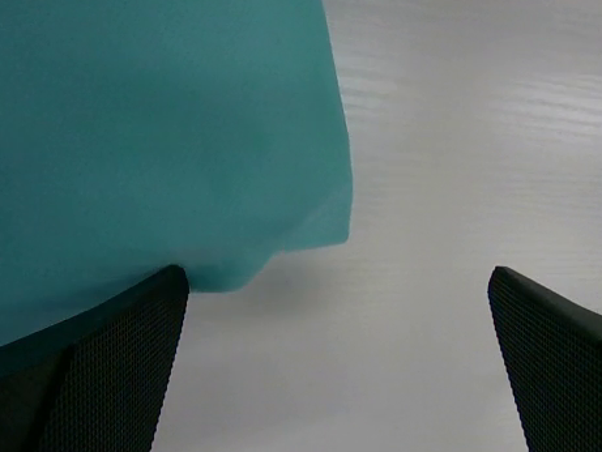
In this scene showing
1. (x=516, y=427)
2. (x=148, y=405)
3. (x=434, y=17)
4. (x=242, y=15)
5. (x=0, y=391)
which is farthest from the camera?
(x=516, y=427)

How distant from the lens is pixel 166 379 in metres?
0.139

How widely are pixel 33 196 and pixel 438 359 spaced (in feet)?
0.633

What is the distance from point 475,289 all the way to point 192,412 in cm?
14.2

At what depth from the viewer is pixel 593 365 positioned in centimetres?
8.8

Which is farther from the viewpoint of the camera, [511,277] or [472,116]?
[472,116]

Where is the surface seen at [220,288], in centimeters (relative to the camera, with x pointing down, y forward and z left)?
(2.4, 20.2, 3.1)

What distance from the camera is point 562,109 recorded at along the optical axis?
227mm

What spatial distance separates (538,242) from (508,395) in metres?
0.092

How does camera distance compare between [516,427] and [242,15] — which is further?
[516,427]

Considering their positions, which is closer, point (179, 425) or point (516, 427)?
point (179, 425)

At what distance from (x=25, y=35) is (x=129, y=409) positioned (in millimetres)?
100

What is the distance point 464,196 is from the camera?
0.227 m

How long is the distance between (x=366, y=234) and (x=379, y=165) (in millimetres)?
30

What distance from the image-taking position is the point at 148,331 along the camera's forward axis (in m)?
0.126

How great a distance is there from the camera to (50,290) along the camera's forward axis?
0.165 m

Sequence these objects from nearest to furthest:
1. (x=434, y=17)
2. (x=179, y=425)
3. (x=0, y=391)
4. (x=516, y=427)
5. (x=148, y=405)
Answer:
(x=0, y=391) → (x=148, y=405) → (x=434, y=17) → (x=179, y=425) → (x=516, y=427)

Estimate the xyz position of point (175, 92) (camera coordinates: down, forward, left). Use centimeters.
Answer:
(-4.1, 15.8, 3.8)

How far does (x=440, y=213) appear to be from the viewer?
8.90 inches

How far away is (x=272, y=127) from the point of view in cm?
17.2

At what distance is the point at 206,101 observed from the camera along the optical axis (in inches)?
6.39

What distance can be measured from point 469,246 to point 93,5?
179mm

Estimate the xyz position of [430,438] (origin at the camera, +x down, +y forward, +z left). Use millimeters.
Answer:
(114, 271, -70)
